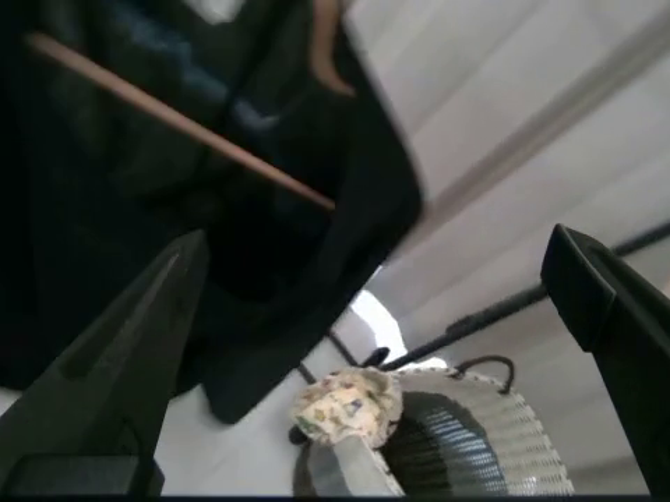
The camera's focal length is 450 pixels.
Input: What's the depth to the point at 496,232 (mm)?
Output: Close to 1089 millimeters.
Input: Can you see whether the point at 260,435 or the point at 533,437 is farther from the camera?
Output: The farther one is the point at 260,435.
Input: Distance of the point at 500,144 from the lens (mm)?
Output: Roughly 1008 millimeters from the viewpoint.
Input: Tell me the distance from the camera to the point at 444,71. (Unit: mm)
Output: The point at 444,71 sits about 996 millimeters away.
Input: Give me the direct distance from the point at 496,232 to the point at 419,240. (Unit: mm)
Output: Just about 218 millimeters.
